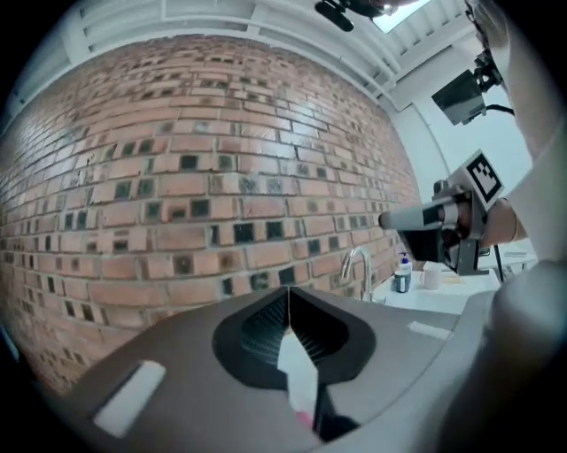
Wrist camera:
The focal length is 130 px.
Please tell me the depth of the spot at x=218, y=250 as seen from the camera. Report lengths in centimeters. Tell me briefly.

From where the picture was taken, the spot at x=218, y=250 is about 27.9 centimeters away.

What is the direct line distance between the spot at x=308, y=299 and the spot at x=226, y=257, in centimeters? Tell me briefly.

The distance from the spot at x=308, y=299 to the spot at x=226, y=257 is 24.7 centimeters.

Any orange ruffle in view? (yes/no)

No

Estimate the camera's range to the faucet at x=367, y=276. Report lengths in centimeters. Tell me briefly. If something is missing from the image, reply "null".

The z-distance from the camera to the faucet at x=367, y=276 is 36.5 centimeters.

